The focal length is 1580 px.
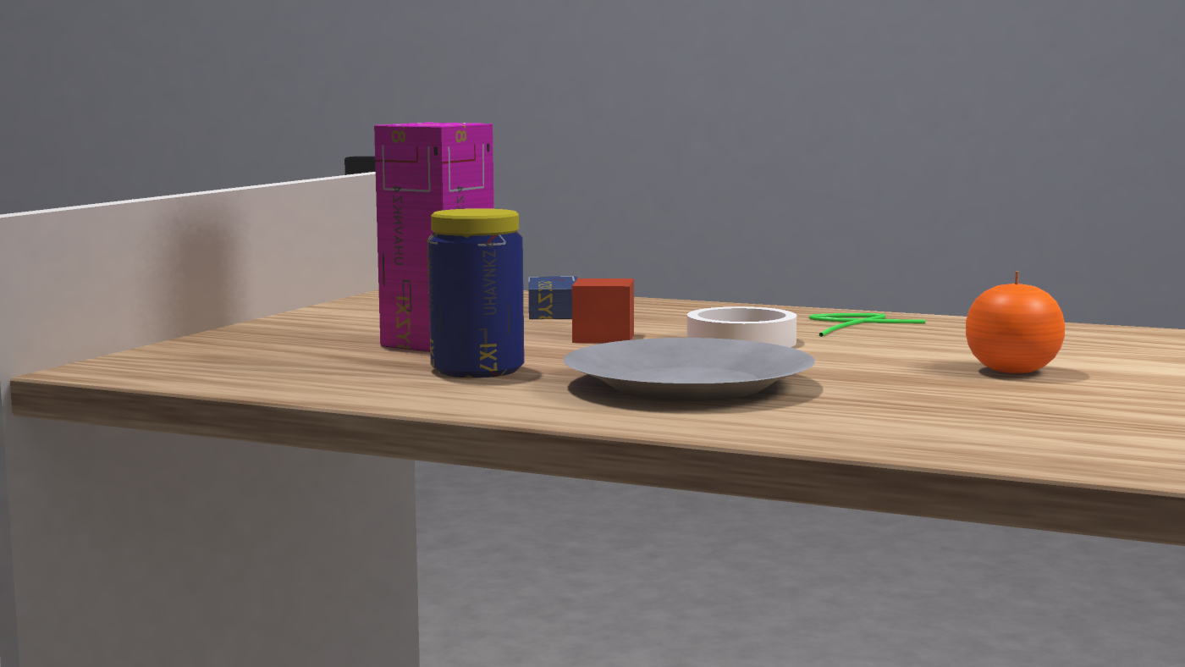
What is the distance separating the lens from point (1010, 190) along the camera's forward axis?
4316mm

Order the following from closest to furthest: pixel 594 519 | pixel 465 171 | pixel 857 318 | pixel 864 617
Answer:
pixel 465 171, pixel 857 318, pixel 864 617, pixel 594 519

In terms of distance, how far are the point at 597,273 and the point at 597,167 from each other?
0.31 m

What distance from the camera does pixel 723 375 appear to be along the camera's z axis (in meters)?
1.20

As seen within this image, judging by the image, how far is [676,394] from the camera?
3.669ft

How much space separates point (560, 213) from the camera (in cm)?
466.3

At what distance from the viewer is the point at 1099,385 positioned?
117.5 cm

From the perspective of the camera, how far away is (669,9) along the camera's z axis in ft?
14.70

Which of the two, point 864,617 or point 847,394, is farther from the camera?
point 864,617

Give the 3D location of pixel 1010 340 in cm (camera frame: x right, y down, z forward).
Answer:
(31.3, 0.5, 118.8)

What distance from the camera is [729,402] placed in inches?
44.20

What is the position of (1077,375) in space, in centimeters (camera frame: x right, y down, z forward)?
(37.2, 3.2, 121.4)

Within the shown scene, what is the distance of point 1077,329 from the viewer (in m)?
1.42

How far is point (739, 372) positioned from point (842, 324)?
0.26 metres

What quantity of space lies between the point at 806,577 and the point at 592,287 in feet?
6.83

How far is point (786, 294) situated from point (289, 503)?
308.2 centimetres

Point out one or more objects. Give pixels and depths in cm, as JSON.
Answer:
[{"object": "box", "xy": [405, 206], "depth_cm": 132.0}]

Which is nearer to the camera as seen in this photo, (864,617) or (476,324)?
(476,324)
